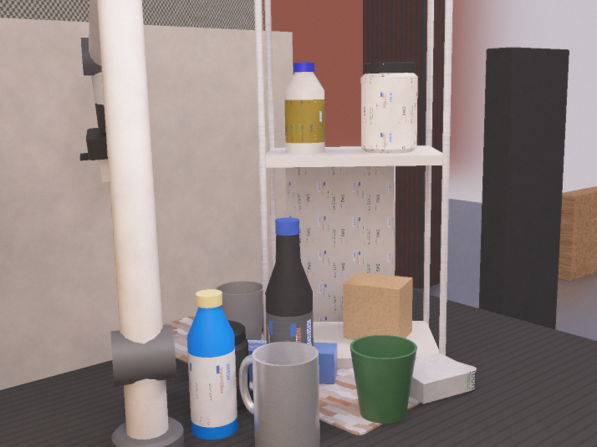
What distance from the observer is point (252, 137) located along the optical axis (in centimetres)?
155.1

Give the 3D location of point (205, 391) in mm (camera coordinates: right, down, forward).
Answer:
(-105, 190, 794)

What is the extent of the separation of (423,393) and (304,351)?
7.11 inches

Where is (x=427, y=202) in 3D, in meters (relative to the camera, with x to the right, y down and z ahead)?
(0.204, -0.033, 1.104)

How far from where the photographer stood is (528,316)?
2.777 meters

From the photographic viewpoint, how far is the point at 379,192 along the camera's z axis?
1.127 m

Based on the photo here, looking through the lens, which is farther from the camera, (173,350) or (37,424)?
(37,424)

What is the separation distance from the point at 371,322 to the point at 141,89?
1.697ft

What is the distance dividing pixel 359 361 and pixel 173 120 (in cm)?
78.2

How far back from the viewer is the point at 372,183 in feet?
3.696

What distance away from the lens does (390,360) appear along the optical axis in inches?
31.49

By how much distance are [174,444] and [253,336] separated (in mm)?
285

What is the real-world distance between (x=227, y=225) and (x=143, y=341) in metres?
0.830

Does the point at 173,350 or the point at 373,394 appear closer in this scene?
the point at 173,350

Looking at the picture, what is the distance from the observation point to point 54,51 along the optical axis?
1.256 m

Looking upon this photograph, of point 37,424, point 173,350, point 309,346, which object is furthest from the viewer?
point 37,424

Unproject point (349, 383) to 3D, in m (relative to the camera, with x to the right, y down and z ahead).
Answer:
(0.069, 0.216, 0.940)

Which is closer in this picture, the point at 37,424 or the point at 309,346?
the point at 309,346

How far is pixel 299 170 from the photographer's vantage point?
3.755 feet

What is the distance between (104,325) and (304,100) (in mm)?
683

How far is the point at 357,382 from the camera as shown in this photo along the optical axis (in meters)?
0.834

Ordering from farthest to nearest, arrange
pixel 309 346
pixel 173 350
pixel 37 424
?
pixel 37 424, pixel 309 346, pixel 173 350

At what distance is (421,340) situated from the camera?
1057 mm
